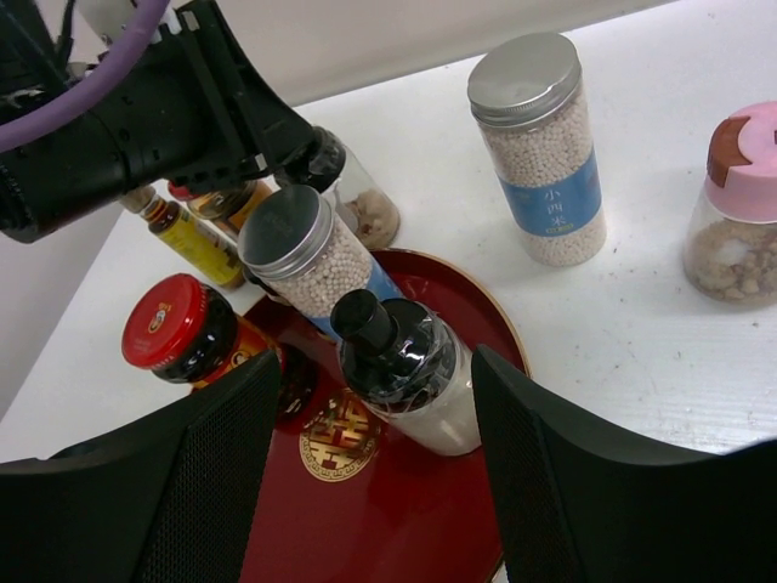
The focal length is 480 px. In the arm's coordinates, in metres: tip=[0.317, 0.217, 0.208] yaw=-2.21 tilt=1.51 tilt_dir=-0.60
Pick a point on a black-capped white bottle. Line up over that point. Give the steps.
Black-capped white bottle: pixel (407, 377)
Going straight down, the gripper lands at: (524, 490)
Error right in the image ≈ -0.022 m
Error up in the image ≈ 0.030 m
Image right, in the arm's axes = (cos(yaw), sin(yaw)) = (cos(-2.21), sin(-2.21)) = (-0.597, -0.803)
Image up, in the arm's axes = (-sin(yaw), cos(yaw)) = (0.803, -0.597)
Move = error right × image right + error up × image up = -0.022 × (-0.597, -0.803) + 0.030 × (0.803, -0.597) = (0.037, 0.000) m
New position = tip + move = (0.317, 0.217) + (0.037, 0.000) = (0.354, 0.217) m
Length of the move = √(0.037² + 0.000²) = 0.037 m
Lined up already (within 0.02 m)? 0.037 ≥ 0.02, so no
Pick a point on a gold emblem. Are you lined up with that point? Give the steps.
Gold emblem: pixel (334, 443)
Going straight down, the gripper lands at: (524, 490)
Error right in the image ≈ -0.134 m
Error up in the image ≈ 0.048 m
Image right, in the arm's axes = (cos(yaw), sin(yaw)) = (cos(-2.21), sin(-2.21)) = (-0.597, -0.803)
Image up, in the arm's axes = (-sin(yaw), cos(yaw)) = (0.803, -0.597)
Move = error right × image right + error up × image up = -0.134 × (-0.597, -0.803) + 0.048 × (0.803, -0.597) = (0.119, 0.079) m
New position = tip + move = (0.317, 0.217) + (0.119, 0.079) = (0.436, 0.296) m
Length of the move = √(0.119² + 0.079²) = 0.143 m
Lined up (within 0.02 m)? 0.143 ≥ 0.02, so no
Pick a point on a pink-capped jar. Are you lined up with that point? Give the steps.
Pink-capped jar: pixel (733, 207)
Going straight down, the gripper lands at: (524, 490)
Error right in the image ≈ 0.140 m
Error up in the image ≈ 0.095 m
Image right, in the arm's axes = (cos(yaw), sin(yaw)) = (cos(-2.21), sin(-2.21)) = (-0.597, -0.803)
Image up, in the arm's axes = (-sin(yaw), cos(yaw)) = (0.803, -0.597)
Move = error right × image right + error up × image up = 0.140 × (-0.597, -0.803) + 0.095 × (0.803, -0.597) = (-0.007, -0.169) m
New position = tip + move = (0.317, 0.217) + (-0.007, -0.169) = (0.310, 0.048) m
Length of the move = √((-0.007)² + (-0.169)²) = 0.169 m
Lined up (within 0.02 m)? 0.169 ≥ 0.02, so no
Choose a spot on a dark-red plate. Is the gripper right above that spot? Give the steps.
Dark-red plate: pixel (401, 535)
Going straight down, the gripper lands at: (524, 490)
Error right in the image ≈ -0.082 m
Error up in the image ≈ -0.019 m
Image right, in the arm's axes = (cos(yaw), sin(yaw)) = (cos(-2.21), sin(-2.21)) = (-0.597, -0.803)
Image up, in the arm's axes = (-sin(yaw), cos(yaw)) = (0.803, -0.597)
Move = error right × image right + error up × image up = -0.082 × (-0.597, -0.803) + (-0.019) × (0.803, -0.597) = (0.034, 0.077) m
New position = tip + move = (0.317, 0.217) + (0.034, 0.077) = (0.351, 0.294) m
Length of the move = √(0.034² + 0.077²) = 0.084 m
Lined up (within 0.02 m)? 0.084 ≥ 0.02, so no
